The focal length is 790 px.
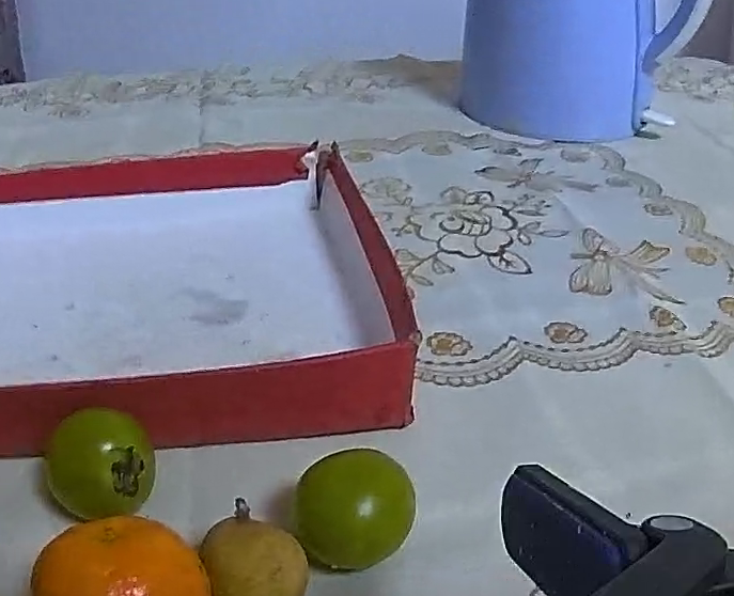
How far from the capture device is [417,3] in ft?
3.803

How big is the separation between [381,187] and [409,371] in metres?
0.226

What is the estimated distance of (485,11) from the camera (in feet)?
1.857

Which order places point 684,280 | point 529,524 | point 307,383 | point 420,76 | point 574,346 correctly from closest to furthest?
point 529,524
point 307,383
point 574,346
point 684,280
point 420,76

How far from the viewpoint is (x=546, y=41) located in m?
0.544

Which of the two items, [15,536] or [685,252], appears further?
[685,252]

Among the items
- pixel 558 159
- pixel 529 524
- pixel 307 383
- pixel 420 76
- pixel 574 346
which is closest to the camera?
pixel 529 524

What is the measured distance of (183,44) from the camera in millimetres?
1266

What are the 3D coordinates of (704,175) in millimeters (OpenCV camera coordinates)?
(233, -81, 508)

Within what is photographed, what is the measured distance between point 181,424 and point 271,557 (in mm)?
74

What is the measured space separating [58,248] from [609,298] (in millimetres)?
269

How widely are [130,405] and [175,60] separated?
45.49 inches

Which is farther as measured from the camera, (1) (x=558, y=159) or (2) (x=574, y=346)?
(1) (x=558, y=159)

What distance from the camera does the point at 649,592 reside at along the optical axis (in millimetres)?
77

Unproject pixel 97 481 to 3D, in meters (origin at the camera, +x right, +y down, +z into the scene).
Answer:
(-0.075, 0.053, 0.214)

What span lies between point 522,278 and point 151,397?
199mm

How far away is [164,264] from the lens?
0.370 metres

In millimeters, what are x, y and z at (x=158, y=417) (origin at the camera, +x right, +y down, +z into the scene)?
(-66, 38, 246)

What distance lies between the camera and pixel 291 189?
16.45 inches

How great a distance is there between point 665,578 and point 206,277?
30.3 cm

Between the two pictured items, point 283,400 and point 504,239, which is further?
point 504,239

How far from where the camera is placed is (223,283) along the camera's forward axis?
0.356 m

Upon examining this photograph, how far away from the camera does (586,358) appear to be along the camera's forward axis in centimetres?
31.7
